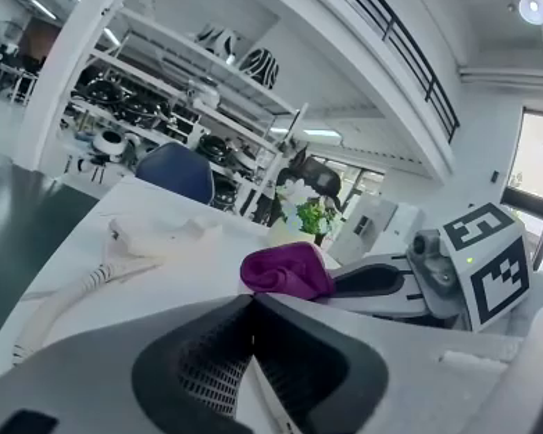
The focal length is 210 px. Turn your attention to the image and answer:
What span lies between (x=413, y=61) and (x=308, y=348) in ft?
12.254

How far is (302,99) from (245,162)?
8.700 feet

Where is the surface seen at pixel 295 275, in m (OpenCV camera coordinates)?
(0.022, 0.053, 0.190)

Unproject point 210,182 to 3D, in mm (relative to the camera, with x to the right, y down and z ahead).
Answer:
(-353, -197, 1163)

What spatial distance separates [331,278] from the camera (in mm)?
203

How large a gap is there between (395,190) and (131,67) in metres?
4.594

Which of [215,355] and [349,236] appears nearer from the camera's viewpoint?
[215,355]

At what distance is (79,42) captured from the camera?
2.814 feet

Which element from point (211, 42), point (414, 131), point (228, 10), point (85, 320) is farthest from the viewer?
point (414, 131)

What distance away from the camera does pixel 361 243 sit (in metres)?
3.970

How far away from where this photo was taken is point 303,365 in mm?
78

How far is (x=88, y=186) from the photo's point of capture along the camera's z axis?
1.784m

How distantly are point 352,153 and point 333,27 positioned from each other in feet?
11.403

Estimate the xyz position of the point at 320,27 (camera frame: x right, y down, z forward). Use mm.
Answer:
(502, -1760, 1481)

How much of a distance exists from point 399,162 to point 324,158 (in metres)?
1.676

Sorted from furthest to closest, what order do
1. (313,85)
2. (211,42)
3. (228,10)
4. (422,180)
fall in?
(422,180) > (313,85) > (228,10) > (211,42)

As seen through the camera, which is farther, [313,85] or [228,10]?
[313,85]

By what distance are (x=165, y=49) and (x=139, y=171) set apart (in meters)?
1.726

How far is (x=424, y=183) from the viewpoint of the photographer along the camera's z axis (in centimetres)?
349.6

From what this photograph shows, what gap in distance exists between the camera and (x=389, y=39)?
2.001 metres

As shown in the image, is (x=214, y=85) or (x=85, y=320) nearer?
(x=85, y=320)

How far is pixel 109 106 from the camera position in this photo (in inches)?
51.61

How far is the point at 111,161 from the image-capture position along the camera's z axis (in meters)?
1.470
